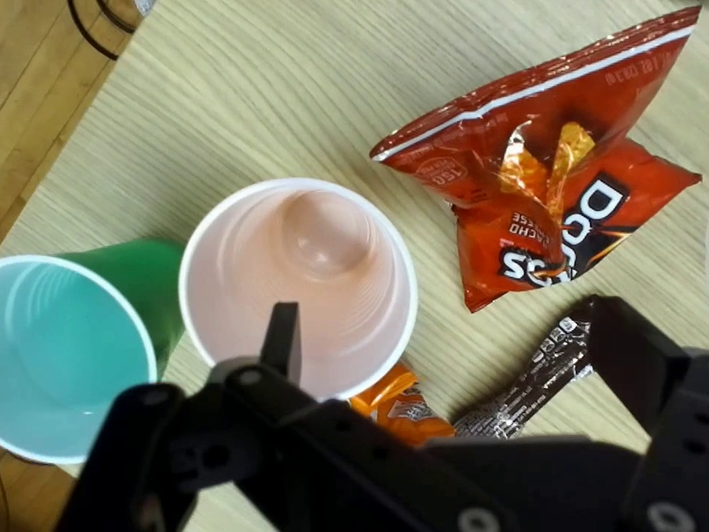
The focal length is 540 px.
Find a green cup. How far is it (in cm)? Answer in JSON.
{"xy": [52, 355], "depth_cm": 25.9}
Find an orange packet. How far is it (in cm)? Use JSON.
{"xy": [408, 414], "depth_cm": 30.6}
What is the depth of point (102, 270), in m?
0.21
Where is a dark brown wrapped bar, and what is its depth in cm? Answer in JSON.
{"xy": [535, 381], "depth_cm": 32.6}
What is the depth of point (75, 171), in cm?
32.4
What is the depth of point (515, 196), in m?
0.24
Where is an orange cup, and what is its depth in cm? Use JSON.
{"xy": [311, 288], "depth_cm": 32.7}
